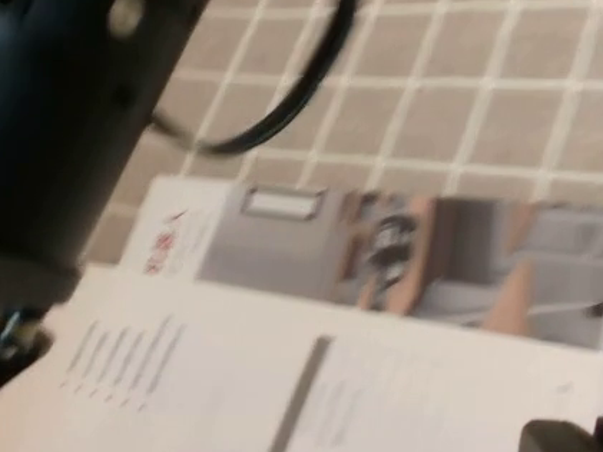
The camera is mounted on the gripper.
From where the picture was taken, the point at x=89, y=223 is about 5.9 inches away.
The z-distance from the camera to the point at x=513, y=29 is 17.1 inches.
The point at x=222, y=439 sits 14.1 inches from the camera.
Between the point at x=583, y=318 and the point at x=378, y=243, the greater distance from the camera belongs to the point at x=378, y=243.
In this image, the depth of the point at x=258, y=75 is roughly 19.6 inches.
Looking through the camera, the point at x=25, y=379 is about 16.7 inches away.
